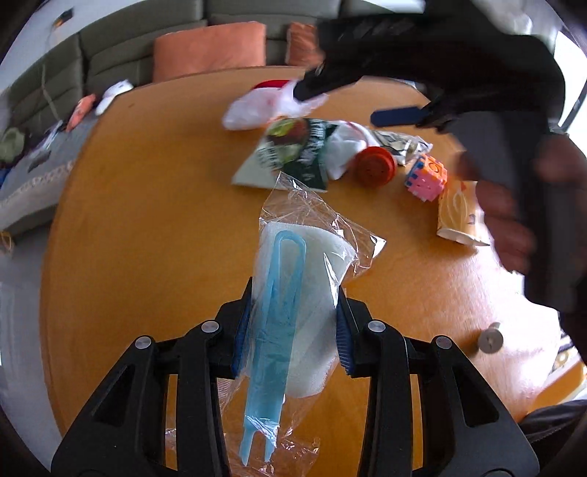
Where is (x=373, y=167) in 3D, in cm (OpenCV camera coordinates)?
(8.3, -7.0, 22.2)

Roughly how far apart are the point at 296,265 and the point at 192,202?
0.144 m

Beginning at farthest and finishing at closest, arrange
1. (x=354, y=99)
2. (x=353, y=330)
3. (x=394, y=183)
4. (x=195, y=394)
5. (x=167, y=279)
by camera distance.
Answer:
(x=354, y=99) > (x=394, y=183) > (x=167, y=279) > (x=353, y=330) > (x=195, y=394)

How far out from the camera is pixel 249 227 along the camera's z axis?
196 mm

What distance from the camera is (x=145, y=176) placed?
0.208 metres

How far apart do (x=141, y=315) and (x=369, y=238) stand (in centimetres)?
21.1

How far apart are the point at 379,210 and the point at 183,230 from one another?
0.639 feet

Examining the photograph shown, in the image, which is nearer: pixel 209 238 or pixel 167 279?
pixel 167 279

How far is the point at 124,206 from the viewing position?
186mm

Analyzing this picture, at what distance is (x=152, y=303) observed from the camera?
0.148 meters

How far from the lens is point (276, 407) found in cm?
7.8

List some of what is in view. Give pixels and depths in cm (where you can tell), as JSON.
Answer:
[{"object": "clear packet", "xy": [294, 293]}, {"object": "orange sleeve", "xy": [459, 212], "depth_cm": 20.7}, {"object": "table", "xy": [147, 220], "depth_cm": 18.3}, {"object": "light blue clip", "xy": [275, 312], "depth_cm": 9.4}]

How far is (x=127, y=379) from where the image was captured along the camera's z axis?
0.047 m

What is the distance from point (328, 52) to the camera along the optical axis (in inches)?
3.52

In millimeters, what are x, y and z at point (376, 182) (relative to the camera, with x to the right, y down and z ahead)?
(89, -55, 230)

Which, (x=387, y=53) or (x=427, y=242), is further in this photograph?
(x=427, y=242)

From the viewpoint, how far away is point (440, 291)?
189mm

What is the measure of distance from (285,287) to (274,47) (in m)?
1.274
